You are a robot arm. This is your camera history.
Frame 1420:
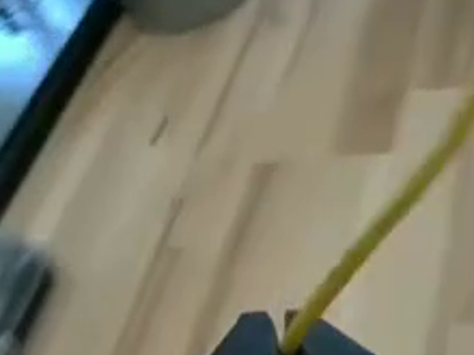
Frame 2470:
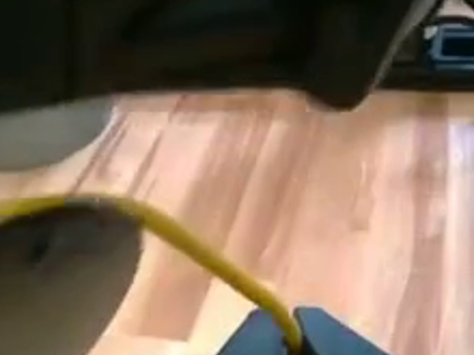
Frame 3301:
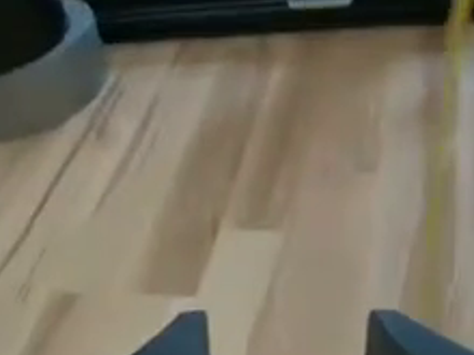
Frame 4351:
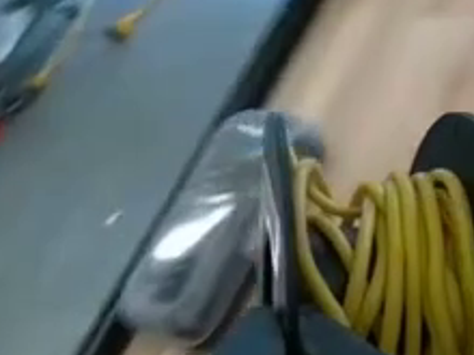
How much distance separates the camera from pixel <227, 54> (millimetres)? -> Estimated at 2396 millimeters.
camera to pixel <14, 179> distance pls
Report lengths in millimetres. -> Its depth is about 2788 millimeters.
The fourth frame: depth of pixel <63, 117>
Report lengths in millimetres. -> It's about 2881 millimeters away.
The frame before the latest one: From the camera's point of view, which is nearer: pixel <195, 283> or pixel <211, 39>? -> That would be pixel <195, 283>.
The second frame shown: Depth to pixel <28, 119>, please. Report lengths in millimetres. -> It's 540 millimeters away.
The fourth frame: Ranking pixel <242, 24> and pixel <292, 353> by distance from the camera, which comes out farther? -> Pixel <242, 24> sits farther back.
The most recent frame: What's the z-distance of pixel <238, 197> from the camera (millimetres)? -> Its depth is about 427 millimeters.
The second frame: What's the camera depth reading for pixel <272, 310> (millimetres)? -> 100 millimeters from the camera.
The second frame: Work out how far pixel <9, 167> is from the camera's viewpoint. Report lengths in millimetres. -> Close to 554 millimeters.
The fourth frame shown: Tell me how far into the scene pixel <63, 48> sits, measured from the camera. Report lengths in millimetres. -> Somewhere near 3355 millimeters.
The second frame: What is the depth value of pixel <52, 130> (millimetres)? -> Around 549 millimeters.
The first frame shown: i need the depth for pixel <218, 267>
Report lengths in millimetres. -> Looks like 406 millimeters.
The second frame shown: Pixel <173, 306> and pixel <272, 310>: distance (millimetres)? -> Best guess: 321 millimeters.
